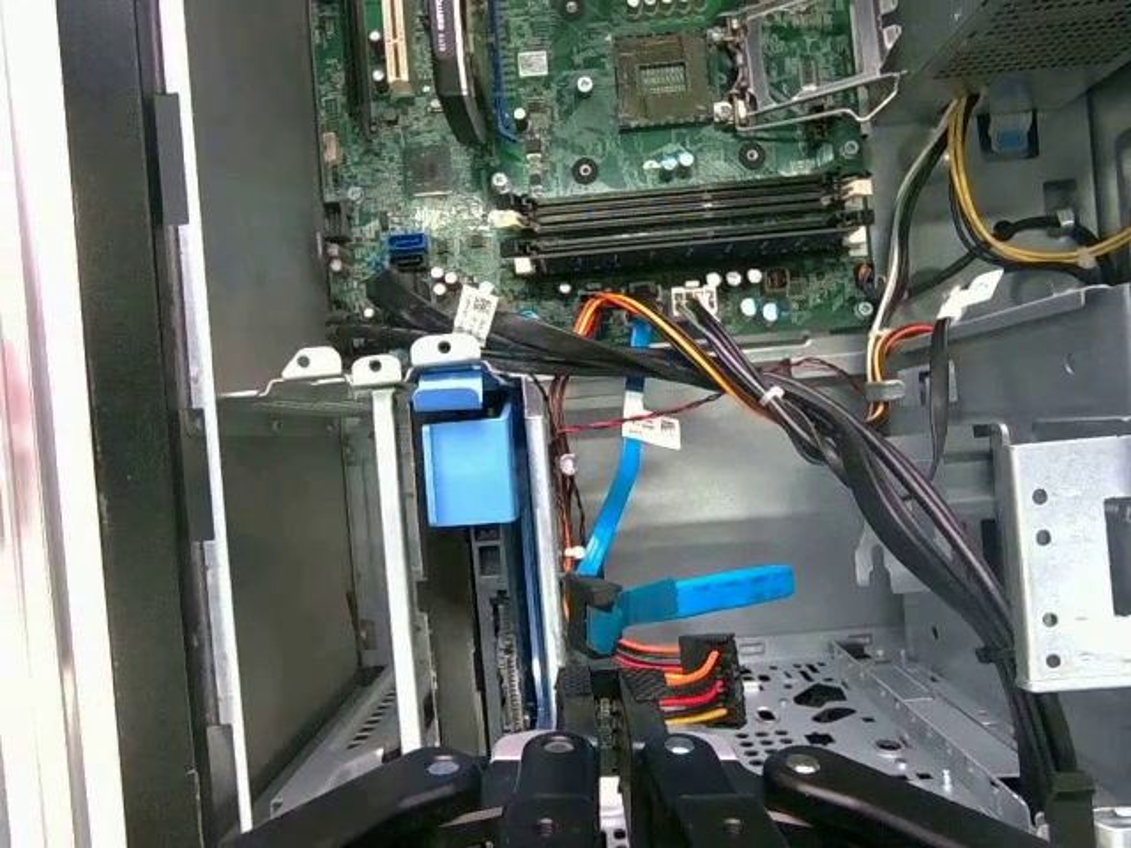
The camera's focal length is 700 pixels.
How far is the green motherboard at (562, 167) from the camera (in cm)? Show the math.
Real size ≈ 24.3 cm
Edge pixels: (322, 167), (863, 167)
Size in the image = 863 - 322 = 541 px
Depth = focal length * real size / size in the image = 700 * 24.3 / 541 = 31.4 cm
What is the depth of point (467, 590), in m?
0.180
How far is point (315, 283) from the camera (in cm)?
29.7
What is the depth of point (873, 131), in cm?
31.9
